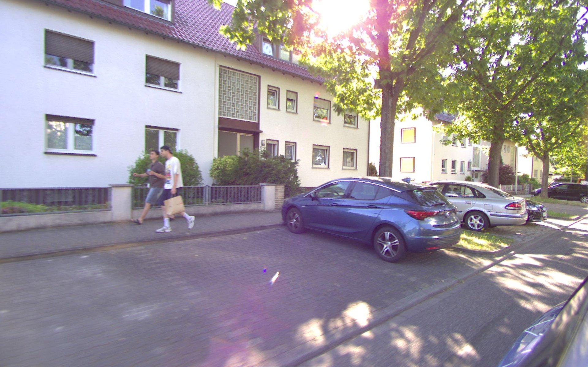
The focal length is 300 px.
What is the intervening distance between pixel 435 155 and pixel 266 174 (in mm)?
22845

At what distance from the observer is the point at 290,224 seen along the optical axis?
7.67 metres

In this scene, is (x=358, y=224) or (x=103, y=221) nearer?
(x=358, y=224)

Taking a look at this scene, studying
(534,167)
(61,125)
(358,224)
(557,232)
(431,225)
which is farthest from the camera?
(534,167)

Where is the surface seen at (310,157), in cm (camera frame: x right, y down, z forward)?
(123, -130, 1835)

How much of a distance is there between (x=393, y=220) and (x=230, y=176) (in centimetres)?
863

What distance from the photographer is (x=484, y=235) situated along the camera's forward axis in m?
7.49

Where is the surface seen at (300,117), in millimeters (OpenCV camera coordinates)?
(603, -3529, 17758)

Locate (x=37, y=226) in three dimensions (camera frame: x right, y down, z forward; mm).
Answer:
(-5383, 948, 6489)

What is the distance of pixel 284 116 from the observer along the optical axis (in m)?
17.0

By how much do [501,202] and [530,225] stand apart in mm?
2795

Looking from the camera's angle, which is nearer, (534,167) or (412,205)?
(412,205)

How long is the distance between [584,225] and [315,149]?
1260 cm

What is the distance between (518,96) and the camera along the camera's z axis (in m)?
13.2

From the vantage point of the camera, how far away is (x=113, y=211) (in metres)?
7.40

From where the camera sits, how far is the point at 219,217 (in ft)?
28.1

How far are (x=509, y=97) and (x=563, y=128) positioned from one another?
876cm

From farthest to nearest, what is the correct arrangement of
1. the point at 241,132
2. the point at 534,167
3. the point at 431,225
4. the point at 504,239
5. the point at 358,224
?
the point at 534,167
the point at 241,132
the point at 504,239
the point at 358,224
the point at 431,225

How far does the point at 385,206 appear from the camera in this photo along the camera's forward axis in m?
5.60

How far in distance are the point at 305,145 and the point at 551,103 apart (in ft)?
37.5

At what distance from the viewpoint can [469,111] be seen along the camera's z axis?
16.7 meters

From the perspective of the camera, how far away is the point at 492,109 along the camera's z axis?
14.2 meters

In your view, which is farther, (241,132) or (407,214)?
(241,132)
